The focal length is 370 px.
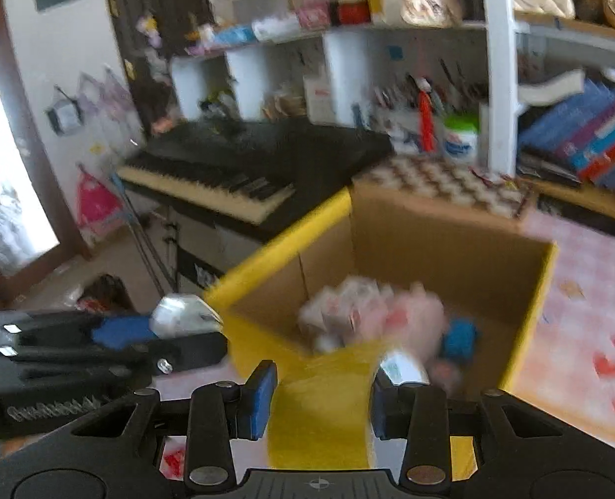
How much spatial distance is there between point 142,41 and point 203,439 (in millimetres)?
2264

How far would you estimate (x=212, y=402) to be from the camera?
3.21 inches

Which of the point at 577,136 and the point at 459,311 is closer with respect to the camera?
the point at 459,311

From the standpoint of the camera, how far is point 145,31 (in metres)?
1.58

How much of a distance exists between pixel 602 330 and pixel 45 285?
285.4 cm

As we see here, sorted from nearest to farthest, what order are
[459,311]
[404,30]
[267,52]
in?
[459,311] → [404,30] → [267,52]

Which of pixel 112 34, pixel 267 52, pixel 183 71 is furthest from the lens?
pixel 112 34

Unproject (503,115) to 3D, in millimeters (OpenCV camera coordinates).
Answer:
(312, -223, 509)

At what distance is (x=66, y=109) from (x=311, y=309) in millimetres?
2299

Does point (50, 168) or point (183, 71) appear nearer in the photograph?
point (183, 71)

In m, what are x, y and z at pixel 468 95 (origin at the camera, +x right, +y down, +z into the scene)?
(0.354, -0.352, 0.718)

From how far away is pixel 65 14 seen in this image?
159.9cm

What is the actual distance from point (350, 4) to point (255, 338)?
2.298ft

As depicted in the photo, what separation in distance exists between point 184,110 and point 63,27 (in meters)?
1.41

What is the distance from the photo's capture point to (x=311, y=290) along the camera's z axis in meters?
0.41

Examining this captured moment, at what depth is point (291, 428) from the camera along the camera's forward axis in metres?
0.11

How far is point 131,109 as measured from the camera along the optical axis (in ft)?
7.05

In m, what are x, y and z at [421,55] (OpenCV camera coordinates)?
(0.287, -0.506, 0.824)

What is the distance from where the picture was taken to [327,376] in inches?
4.45

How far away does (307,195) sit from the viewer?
2.101 ft

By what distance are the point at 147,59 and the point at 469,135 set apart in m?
1.90

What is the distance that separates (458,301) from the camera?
38.3cm

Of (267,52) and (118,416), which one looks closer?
(118,416)
